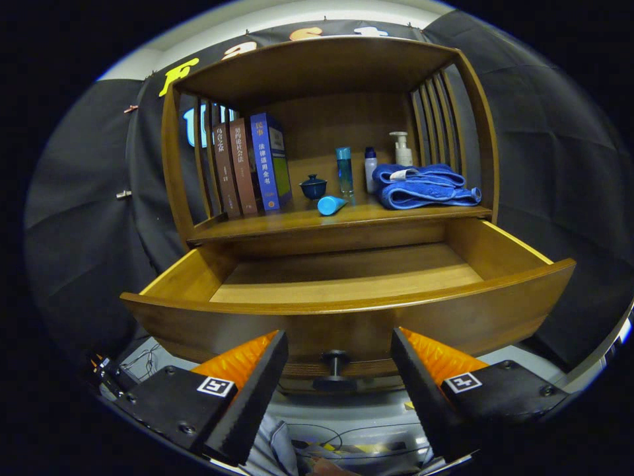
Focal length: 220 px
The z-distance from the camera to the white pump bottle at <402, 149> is 19 inches.
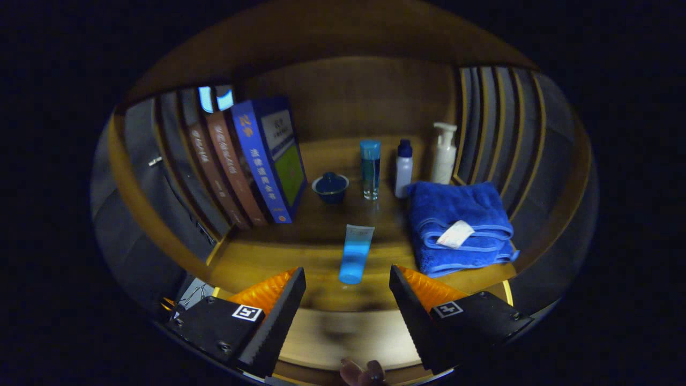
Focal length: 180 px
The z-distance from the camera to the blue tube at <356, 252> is 9 inches.
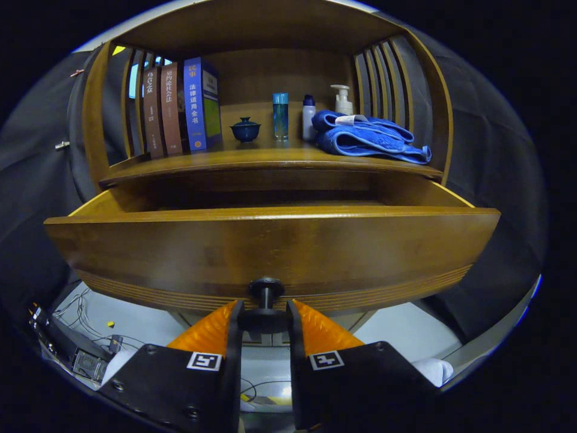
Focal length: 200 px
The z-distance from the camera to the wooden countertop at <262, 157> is 9 inches.
